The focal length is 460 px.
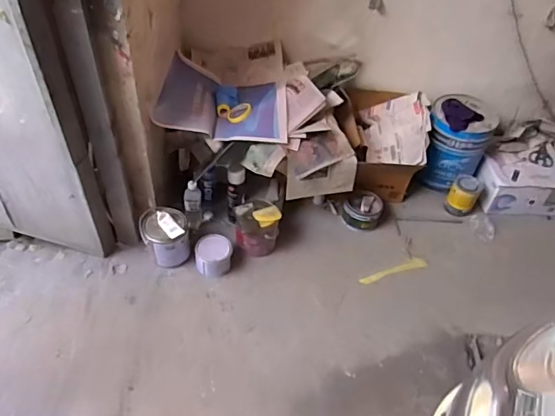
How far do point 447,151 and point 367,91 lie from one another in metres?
0.43

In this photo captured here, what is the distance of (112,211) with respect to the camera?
67.70 inches

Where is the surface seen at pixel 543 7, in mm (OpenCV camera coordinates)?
(1019, -767, 1861)

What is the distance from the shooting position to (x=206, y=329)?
1613 millimetres

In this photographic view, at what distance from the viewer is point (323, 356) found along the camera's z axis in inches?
59.58

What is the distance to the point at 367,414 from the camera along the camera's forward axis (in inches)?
55.38

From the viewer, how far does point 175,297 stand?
5.537 ft

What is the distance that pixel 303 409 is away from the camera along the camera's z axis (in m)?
1.33

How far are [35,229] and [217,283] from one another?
0.77m

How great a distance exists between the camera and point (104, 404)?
138.5cm

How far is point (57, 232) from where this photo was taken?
1.77m

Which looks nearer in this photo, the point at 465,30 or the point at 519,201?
the point at 465,30

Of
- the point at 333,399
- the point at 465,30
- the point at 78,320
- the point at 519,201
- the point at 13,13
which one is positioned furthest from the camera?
the point at 519,201

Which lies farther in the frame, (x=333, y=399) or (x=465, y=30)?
(x=465, y=30)

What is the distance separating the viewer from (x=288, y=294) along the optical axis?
5.599 feet

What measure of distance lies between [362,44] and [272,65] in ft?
1.27

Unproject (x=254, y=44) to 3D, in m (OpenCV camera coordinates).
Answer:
(-0.102, -0.701, 2.025)

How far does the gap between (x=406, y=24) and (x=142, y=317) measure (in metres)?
1.54

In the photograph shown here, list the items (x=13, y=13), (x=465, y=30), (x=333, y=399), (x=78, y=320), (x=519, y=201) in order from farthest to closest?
(x=519, y=201), (x=465, y=30), (x=78, y=320), (x=333, y=399), (x=13, y=13)

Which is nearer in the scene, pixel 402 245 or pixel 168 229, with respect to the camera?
pixel 168 229

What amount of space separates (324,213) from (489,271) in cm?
74.3

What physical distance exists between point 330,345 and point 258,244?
1.513ft

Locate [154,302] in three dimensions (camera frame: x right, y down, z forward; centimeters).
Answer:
(-45.6, 34.9, 167.8)
